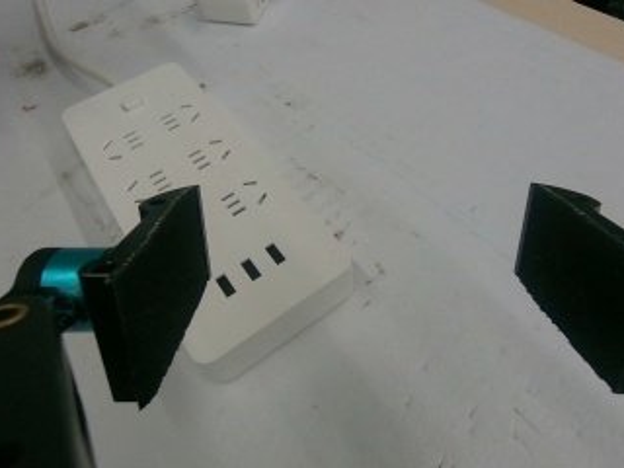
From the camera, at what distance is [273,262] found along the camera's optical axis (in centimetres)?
20.6

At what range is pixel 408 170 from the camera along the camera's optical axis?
0.878 feet

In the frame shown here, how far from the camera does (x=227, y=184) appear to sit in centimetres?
23.7

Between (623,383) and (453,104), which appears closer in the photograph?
(623,383)

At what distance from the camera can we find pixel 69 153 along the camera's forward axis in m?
0.31

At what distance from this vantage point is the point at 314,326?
216mm

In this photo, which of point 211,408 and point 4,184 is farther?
point 4,184

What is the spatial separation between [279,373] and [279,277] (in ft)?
0.15

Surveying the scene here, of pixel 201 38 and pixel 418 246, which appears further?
pixel 201 38

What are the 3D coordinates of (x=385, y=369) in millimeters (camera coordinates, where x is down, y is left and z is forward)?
(65, -35, 201)

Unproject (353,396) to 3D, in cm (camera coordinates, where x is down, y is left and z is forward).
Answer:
(7.5, -2.0, 19.5)

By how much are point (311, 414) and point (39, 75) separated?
0.36 meters

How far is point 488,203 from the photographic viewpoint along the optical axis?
24.7 centimetres

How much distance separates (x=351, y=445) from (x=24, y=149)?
304 millimetres

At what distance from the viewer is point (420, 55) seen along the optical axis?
0.33 metres

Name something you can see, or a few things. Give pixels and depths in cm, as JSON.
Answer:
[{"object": "strip", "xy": [242, 233], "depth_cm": 21.7}]

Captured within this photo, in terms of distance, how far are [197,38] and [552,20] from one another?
30.8 centimetres

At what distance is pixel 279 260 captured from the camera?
0.675 feet
